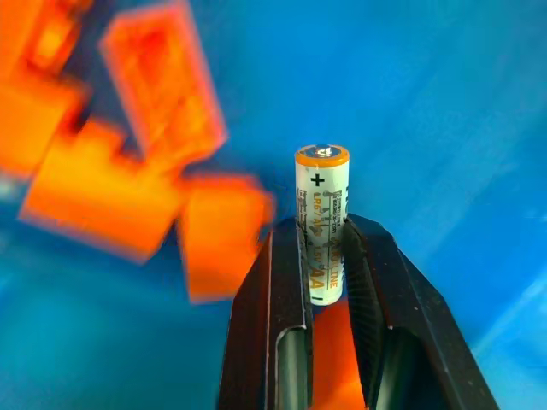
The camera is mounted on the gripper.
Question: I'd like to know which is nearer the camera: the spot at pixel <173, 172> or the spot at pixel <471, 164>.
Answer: The spot at pixel <173, 172>, it seems.

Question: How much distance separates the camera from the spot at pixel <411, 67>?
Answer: It's about 104mm away.

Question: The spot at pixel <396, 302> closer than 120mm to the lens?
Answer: yes

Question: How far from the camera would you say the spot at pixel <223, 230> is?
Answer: It's 101mm away.

